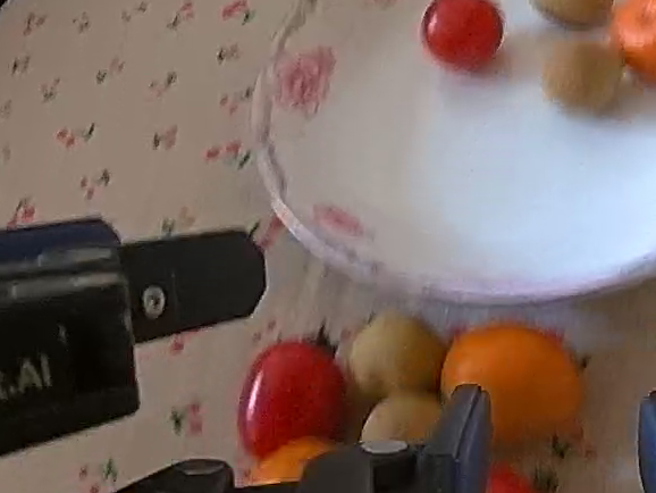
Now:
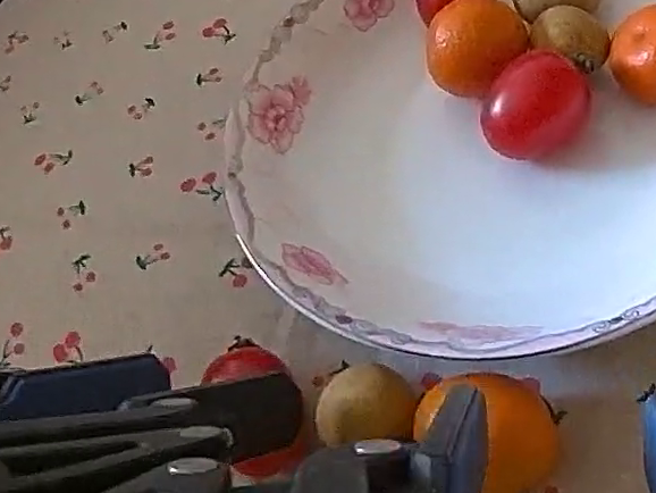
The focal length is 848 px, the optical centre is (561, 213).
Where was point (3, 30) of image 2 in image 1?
[21, 12]
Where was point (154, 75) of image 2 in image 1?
[176, 51]
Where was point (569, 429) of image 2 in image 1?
[592, 374]
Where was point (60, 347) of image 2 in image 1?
hidden
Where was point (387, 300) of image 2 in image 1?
[415, 253]
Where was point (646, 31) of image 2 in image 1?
out of view
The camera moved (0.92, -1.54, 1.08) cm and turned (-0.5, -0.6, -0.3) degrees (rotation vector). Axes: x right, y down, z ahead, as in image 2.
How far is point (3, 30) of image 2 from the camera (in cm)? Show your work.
In image 1: (21, 12)
Lens distortion: too large to triangulate
Depth ≈ 36.2 cm
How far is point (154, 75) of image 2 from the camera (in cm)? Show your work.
In image 1: (176, 51)
Lens distortion: too large to triangulate
Depth ≈ 32.7 cm
